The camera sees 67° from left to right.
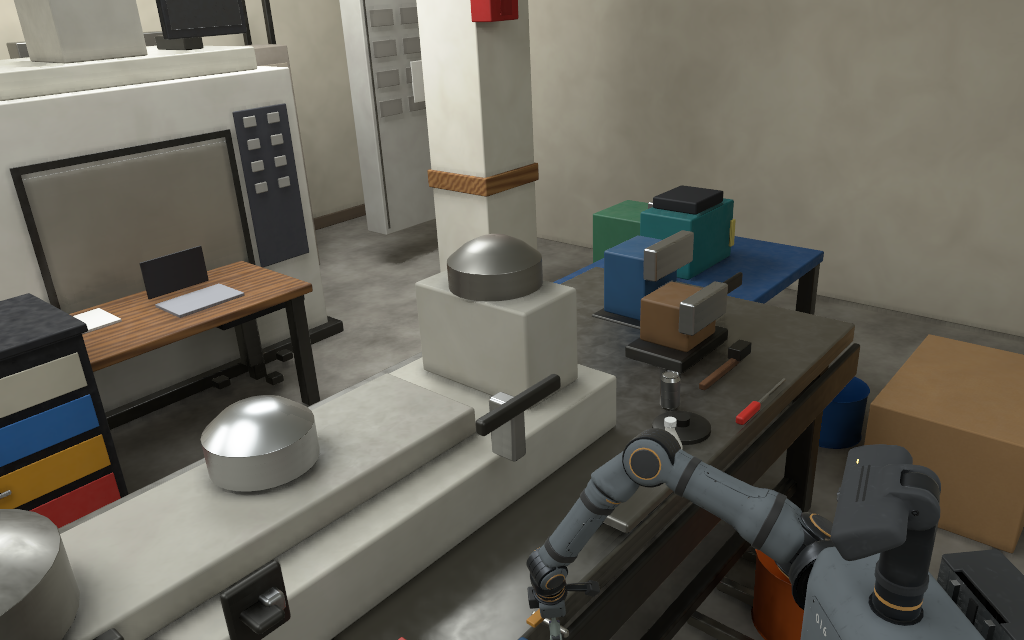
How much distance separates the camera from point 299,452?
179.9 cm

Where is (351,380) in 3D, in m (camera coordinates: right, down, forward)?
(-0.967, 0.364, 4.704)

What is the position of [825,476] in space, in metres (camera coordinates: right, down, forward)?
(1.440, 0.719, 3.589)

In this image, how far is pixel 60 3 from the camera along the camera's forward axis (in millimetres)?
3909

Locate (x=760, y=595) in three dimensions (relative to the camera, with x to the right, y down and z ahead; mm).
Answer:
(864, 957, 2714)

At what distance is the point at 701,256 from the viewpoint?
3.784 meters

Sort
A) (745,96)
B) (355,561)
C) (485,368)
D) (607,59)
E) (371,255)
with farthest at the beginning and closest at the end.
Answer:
(371,255), (607,59), (745,96), (485,368), (355,561)

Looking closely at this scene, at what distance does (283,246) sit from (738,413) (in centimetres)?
334.4

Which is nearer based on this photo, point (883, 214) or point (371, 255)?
point (883, 214)

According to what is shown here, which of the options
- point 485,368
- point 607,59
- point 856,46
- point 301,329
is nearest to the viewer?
point 485,368

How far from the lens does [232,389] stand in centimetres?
467.1

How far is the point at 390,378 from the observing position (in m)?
2.270

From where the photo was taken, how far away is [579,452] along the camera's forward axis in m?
2.324

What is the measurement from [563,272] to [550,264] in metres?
0.228

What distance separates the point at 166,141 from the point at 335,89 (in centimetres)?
358.5

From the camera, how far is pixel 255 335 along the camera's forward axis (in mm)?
4669

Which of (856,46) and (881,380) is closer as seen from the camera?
(881,380)

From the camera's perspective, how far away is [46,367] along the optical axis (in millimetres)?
3037

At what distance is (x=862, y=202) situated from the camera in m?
5.159

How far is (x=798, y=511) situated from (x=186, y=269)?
143.21 inches

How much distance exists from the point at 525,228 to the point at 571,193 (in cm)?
145.9

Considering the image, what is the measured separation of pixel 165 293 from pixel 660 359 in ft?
8.840

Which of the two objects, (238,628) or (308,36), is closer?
(238,628)
